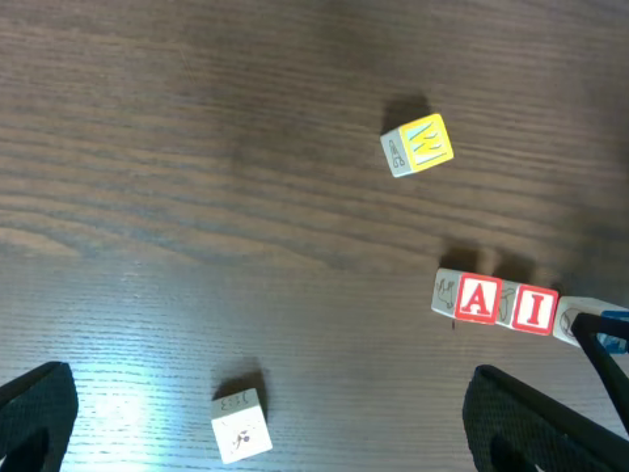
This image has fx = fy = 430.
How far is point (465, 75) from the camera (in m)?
0.298
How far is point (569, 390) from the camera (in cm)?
31.4
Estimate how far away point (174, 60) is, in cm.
27.3
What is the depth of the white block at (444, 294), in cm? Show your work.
Real size ≈ 3.0 cm
Endpoints: (441, 314), (449, 270)
Size in pixels = √((449 - 441)² + (314 - 270)²) = 45 px
Depth = focal length · real size / size in pixels = 430 · 3.0 / 45 = 28.7 cm
